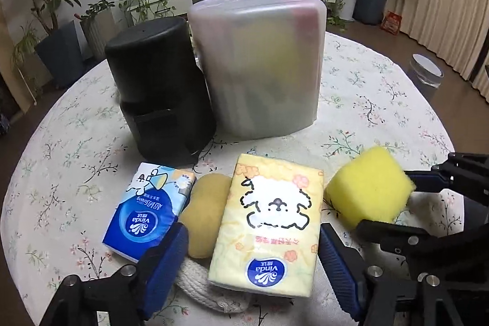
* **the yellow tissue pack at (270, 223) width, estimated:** 5.0 centimeters
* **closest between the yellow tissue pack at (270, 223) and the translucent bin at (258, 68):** The yellow tissue pack
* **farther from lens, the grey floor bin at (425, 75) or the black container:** The grey floor bin
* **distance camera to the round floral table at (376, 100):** 24.6 centimeters
